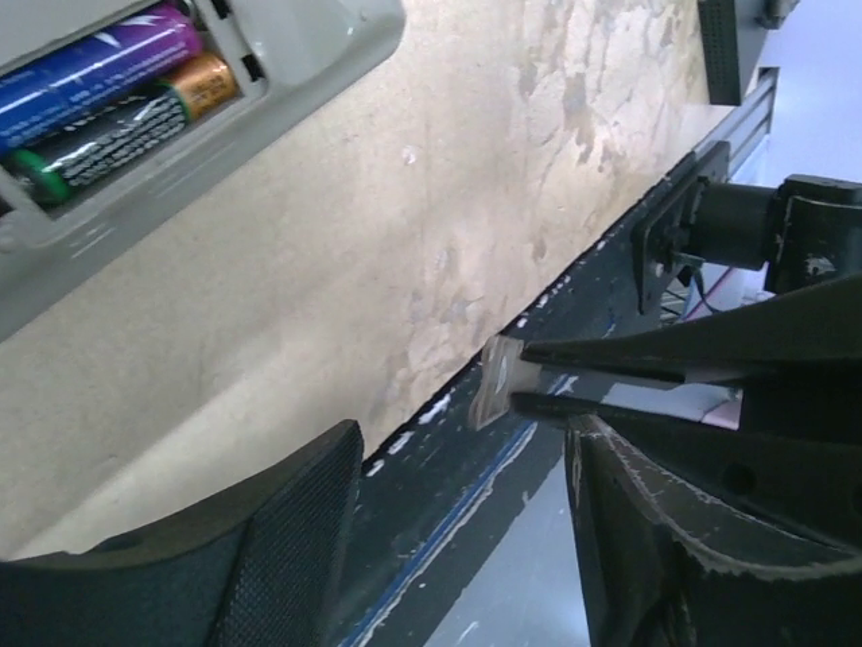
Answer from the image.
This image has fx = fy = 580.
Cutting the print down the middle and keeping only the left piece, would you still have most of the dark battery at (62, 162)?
Yes.

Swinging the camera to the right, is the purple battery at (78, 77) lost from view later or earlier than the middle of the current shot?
Earlier.

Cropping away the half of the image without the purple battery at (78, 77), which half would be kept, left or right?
Left.

